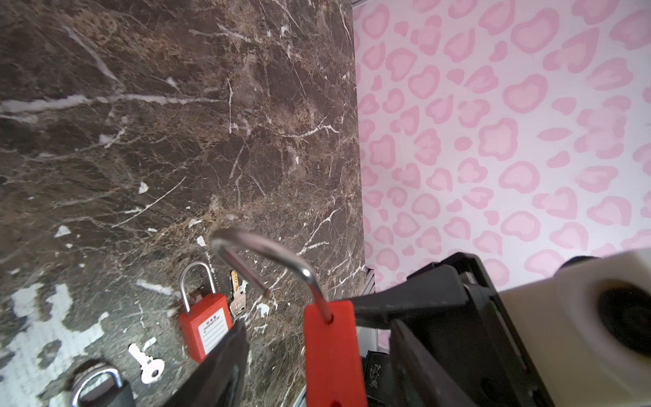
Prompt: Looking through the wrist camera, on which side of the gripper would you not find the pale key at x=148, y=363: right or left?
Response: right

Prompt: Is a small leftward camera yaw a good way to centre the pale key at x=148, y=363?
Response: yes

